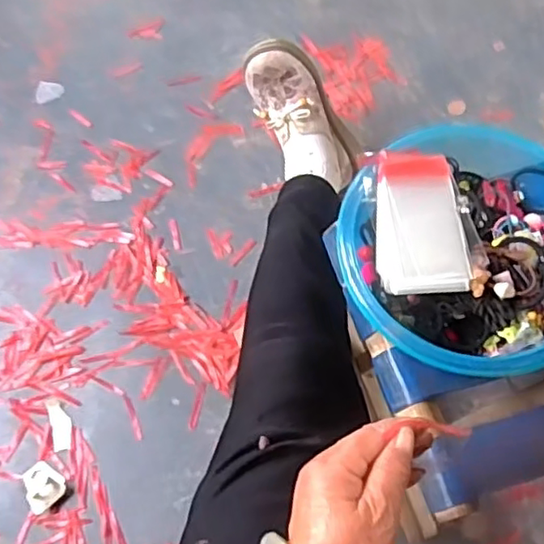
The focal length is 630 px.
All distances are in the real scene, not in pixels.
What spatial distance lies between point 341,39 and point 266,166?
27.6cm

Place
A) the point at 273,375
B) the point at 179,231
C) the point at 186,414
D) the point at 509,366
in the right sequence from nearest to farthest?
the point at 509,366 → the point at 273,375 → the point at 186,414 → the point at 179,231

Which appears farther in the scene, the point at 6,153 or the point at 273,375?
the point at 6,153

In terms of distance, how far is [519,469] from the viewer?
1.691 feet

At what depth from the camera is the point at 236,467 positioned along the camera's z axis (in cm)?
51.9

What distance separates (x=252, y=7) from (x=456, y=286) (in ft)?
2.576

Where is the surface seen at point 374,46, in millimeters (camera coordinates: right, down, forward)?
(171, -377, 1037)

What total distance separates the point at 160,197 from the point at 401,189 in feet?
1.638

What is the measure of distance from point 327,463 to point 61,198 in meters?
0.724

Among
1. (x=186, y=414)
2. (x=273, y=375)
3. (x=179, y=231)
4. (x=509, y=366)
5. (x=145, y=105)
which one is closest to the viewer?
(x=509, y=366)

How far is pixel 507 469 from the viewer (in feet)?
1.692

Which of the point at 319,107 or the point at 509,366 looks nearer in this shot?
the point at 509,366

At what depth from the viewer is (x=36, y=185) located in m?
0.978

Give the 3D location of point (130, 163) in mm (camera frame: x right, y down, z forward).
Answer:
(-219, -168, 984)

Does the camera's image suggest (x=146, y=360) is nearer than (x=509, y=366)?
No

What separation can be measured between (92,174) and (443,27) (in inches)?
24.42

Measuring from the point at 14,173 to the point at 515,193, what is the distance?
753 mm

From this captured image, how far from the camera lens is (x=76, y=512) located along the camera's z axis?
78.6 centimetres

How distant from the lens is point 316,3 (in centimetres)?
110.1

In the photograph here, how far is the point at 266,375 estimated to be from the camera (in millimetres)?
579

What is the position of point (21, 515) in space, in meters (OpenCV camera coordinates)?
(-0.302, 0.294, 0.787)

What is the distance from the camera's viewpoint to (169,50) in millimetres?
1075

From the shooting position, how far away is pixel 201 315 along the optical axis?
2.851ft
